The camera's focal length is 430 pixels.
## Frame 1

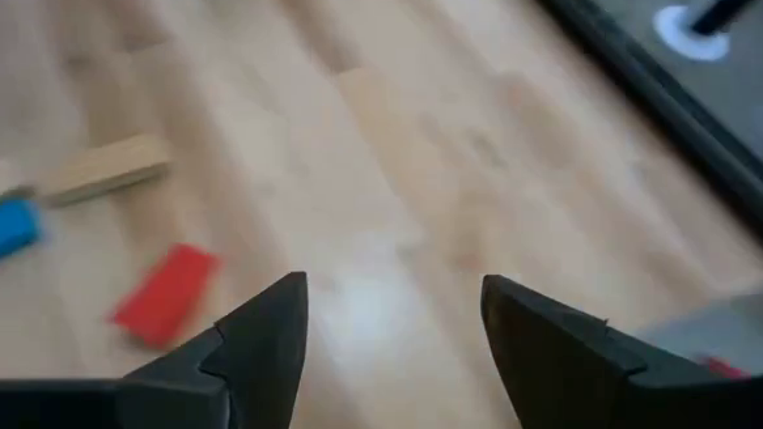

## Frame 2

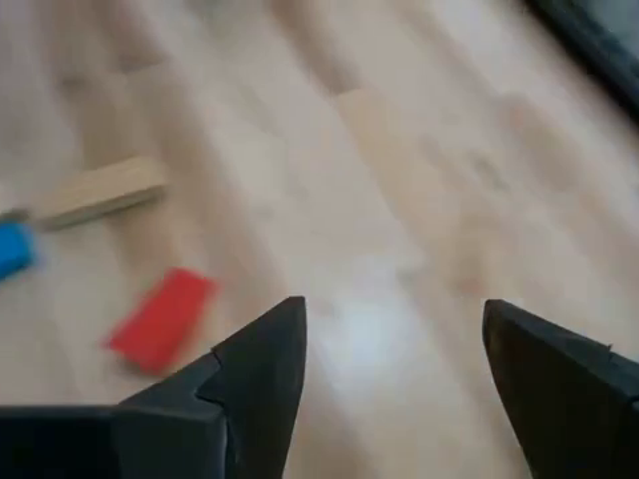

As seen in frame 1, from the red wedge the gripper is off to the right.
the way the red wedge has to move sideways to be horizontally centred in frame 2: right.
